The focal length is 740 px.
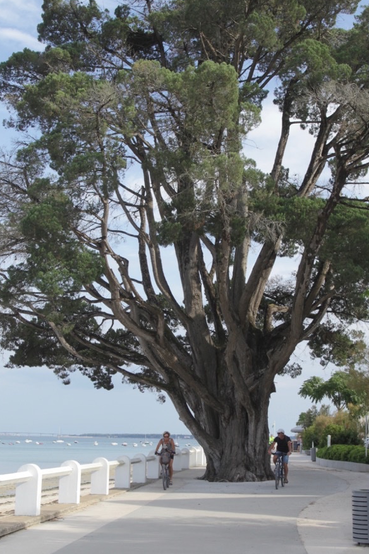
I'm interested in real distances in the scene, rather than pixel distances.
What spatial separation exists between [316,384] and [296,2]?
4085 centimetres

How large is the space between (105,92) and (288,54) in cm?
629

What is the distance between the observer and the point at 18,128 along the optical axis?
2222 cm

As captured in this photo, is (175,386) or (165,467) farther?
(175,386)

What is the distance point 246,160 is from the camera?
17325 millimetres

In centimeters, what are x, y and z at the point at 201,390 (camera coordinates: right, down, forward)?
(49, 316, 2078)

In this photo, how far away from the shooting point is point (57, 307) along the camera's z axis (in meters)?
18.3

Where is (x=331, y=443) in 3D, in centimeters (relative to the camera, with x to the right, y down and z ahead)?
(745, 843, 3755)

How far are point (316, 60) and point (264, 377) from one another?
28.0 feet

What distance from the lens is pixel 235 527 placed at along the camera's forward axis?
11.7 meters

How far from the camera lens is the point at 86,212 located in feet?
59.9

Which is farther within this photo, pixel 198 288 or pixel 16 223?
pixel 198 288

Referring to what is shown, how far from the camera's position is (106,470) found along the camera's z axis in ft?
51.9

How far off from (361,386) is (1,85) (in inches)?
604

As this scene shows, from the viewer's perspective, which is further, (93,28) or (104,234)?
(93,28)

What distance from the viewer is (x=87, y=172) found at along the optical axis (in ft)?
56.5

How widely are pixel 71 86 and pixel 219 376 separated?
9.17m

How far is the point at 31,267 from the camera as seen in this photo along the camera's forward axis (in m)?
18.6

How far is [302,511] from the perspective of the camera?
45.9ft

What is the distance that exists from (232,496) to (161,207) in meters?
7.20

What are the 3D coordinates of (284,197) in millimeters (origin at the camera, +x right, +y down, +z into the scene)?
(2730, -2183, 20402)
